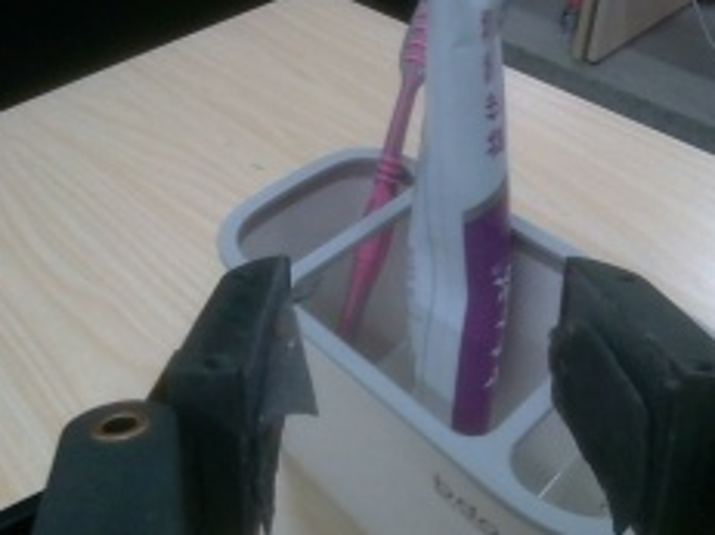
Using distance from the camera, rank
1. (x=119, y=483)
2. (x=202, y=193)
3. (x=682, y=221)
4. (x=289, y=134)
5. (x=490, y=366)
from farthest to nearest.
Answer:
(x=289, y=134) → (x=202, y=193) → (x=682, y=221) → (x=490, y=366) → (x=119, y=483)

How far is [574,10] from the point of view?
1865mm

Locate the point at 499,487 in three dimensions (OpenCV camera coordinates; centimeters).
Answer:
(3.2, 4.9, 15.0)

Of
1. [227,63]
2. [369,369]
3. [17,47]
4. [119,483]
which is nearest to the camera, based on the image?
[119,483]

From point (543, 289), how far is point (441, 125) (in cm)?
6.4

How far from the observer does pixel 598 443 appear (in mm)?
86

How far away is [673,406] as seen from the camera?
7.0 centimetres

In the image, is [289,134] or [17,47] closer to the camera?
[289,134]

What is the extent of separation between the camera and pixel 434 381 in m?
0.234

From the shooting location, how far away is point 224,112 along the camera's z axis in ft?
1.529

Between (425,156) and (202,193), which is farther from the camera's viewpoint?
(202,193)

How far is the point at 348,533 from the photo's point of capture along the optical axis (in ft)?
0.848

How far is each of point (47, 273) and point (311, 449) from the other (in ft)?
0.658

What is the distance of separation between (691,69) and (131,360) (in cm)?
175.3

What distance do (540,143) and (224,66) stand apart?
24.5 centimetres

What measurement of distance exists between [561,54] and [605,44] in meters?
0.109

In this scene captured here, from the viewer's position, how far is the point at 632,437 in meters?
0.077

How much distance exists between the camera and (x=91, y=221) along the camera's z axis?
391 mm

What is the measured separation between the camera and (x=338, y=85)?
48.7 centimetres

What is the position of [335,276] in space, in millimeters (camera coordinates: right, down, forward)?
(-7, 3, 216)

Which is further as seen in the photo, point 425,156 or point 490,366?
point 490,366

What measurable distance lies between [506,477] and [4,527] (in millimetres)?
113

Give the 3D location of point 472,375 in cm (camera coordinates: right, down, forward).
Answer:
(3.8, 3.6, 22.4)
